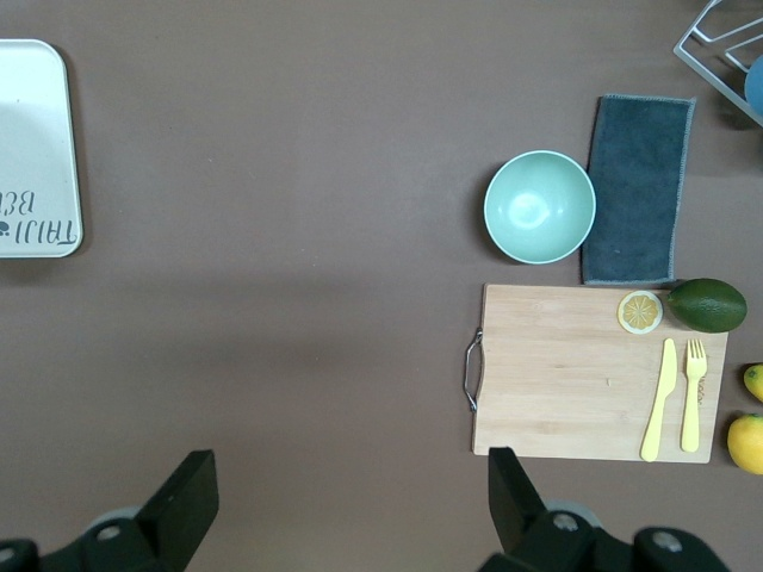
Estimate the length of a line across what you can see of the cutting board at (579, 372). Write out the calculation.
Real size ≈ 32.5 cm
Endpoints: (481, 368), (721, 378)
Size in the image = √((721 - 481)² + (378 - 368)²) = 240 px
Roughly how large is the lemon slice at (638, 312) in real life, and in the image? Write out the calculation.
Real size ≈ 5.8 cm
Endpoints: (618, 312), (662, 312)
Size in the image = 662 - 618 = 44 px
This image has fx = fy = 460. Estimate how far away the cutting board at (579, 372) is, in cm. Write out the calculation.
Distance from the camera = focal length × real size / size in the image = 460 × 32.5 / 240 = 62.3 cm
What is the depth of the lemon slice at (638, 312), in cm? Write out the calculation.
Distance from the camera = focal length × real size / size in the image = 460 × 5.8 / 44 = 60.6 cm
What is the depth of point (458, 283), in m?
0.607
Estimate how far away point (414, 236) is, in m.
0.598
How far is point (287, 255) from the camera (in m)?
0.601
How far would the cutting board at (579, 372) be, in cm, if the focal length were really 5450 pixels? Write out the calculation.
Distance from the camera = focal length × real size / size in the image = 5450 × 32.5 / 240 = 738.0 cm
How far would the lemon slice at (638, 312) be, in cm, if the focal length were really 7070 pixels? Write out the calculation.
Distance from the camera = focal length × real size / size in the image = 7070 × 5.8 / 44 = 932.0 cm
